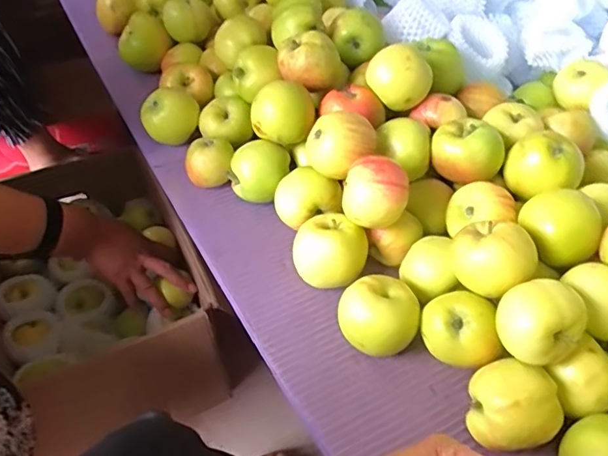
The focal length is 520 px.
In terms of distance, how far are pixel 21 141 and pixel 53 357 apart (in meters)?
0.574

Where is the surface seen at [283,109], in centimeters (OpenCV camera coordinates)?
(-2.2, -12.2, 53.4)

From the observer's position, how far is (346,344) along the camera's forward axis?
0.452 metres

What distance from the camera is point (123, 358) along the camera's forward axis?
2.086 ft

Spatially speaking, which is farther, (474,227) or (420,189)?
(420,189)

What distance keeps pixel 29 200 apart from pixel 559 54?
2.124 ft

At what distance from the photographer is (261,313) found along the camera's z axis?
473 mm

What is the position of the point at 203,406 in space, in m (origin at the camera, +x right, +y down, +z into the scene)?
(-0.132, 0.234, 0.681)

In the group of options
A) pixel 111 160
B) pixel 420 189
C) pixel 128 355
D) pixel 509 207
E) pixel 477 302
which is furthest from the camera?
pixel 111 160

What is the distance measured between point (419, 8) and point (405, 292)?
36.9 cm

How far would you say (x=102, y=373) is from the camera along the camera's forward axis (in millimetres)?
632

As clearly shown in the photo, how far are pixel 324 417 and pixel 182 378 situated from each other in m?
0.308

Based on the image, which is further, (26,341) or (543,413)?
(26,341)

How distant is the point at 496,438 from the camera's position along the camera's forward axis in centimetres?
37.2

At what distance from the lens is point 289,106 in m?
0.537

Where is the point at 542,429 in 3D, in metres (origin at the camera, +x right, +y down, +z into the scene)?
(0.166, 0.140, 0.366)

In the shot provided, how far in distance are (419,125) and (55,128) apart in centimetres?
91.8

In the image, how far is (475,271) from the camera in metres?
0.414

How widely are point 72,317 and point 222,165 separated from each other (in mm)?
392

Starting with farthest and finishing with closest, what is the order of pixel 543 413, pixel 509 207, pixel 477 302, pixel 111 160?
pixel 111 160, pixel 509 207, pixel 477 302, pixel 543 413

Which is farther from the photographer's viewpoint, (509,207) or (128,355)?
(128,355)

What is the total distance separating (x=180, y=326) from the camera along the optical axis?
0.661 metres

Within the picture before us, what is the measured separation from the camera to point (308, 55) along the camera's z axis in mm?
536
